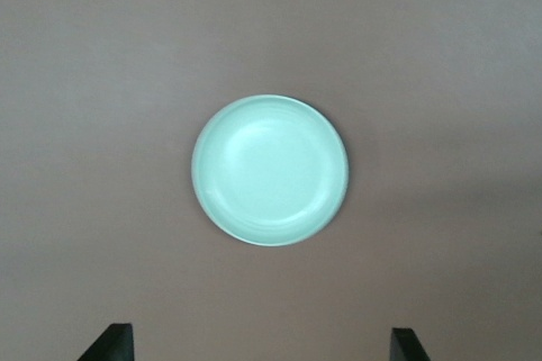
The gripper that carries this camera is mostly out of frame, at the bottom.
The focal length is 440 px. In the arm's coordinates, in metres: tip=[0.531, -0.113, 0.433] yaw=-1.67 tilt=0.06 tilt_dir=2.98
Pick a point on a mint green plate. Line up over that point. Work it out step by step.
Mint green plate: pixel (270, 171)
Going straight down, the gripper lands at: (284, 182)
Error right in the picture ≈ -0.019 m
Error up in the picture ≈ 0.015 m
Picture right, in the arm's axes = (cos(yaw), sin(yaw)) = (cos(-1.67), sin(-1.67)) = (-0.099, -0.995)
Picture up, in the arm's axes = (-sin(yaw), cos(yaw)) = (0.995, -0.099)
Move = error right × picture right + error up × picture up = -0.019 × (-0.099, -0.995) + 0.015 × (0.995, -0.099) = (0.017, 0.017) m
Target = tip + move = (0.531, -0.113) + (0.017, 0.017) = (0.548, -0.096) m
Distance to move = √(0.017² + 0.017²) = 0.024 m
Lined up before moving (within 0.02 m)? 0.024 ≥ 0.02, so no
